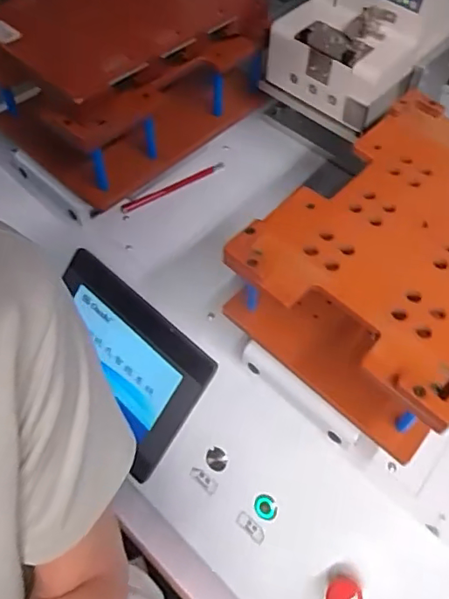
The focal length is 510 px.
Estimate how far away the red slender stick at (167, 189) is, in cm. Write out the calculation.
Endpoints: (120, 211), (223, 163)
True span ~ 13.2 cm
Span in the image = sqrt((223 - 120)**2 + (211 - 163)**2) = 114 px
Depth = focal length * true span / span in the image = 510 * 13.2 / 114 = 59.1 cm
